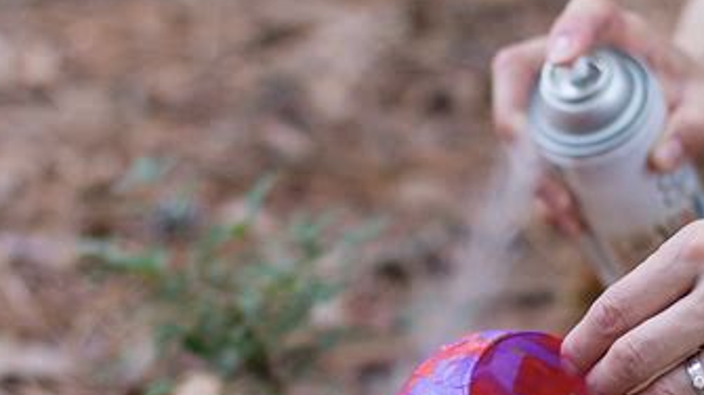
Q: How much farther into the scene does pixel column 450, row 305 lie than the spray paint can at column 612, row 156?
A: about 0.4 meters
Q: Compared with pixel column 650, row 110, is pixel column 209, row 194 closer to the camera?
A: nope
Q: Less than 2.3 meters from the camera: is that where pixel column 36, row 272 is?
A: yep
